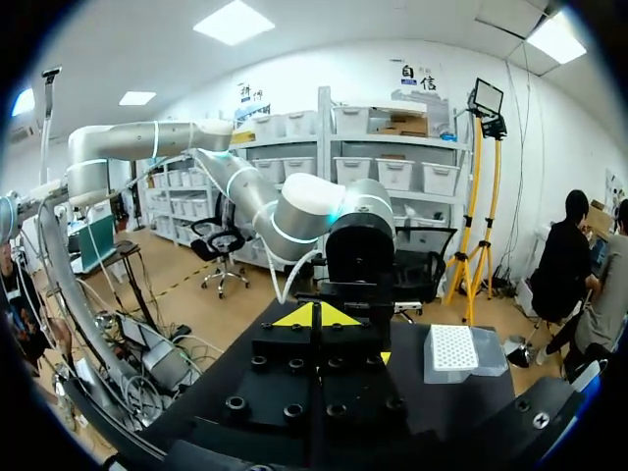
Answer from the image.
Operator: Tell me the distance between the camera and pixel (x=267, y=160).
(A) 2.91 metres (B) 1.74 metres
Robot: B
Operator: How much farther from the viewer is pixel (x=340, y=155) than pixel (x=209, y=329)?
(A) 0.28 metres (B) 0.59 metres
Robot: B
Operator: As seen in the photo, which lies farther from the camera: pixel (x=474, y=333) or pixel (x=453, y=135)?
(A) pixel (x=453, y=135) (B) pixel (x=474, y=333)
Robot: A
Operator: What is the true 3D distance from pixel (x=209, y=329) to pixel (x=340, y=155)?
(A) 0.57 metres (B) 1.94 metres (C) 1.05 metres
Robot: B
Operator: depth from camera for pixel (x=231, y=240)
(A) 1.74 metres (B) 1.22 metres
Robot: A
Operator: Compute the depth of pixel (x=335, y=63) in camera coordinates.
(A) 1.11 metres (B) 2.61 metres (C) 1.70 metres (D) 0.73 metres
Robot: C
